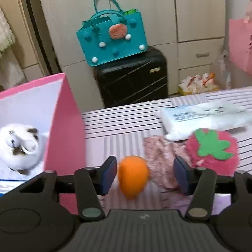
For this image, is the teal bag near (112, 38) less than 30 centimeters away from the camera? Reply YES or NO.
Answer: NO.
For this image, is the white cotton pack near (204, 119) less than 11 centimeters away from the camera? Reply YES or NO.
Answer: NO.
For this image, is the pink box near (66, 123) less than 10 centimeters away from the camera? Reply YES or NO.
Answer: NO.
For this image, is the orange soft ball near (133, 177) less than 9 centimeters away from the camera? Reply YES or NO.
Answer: NO.
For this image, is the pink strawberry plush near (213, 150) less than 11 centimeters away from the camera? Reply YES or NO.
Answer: NO.
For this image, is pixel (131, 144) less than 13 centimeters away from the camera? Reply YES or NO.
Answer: NO.
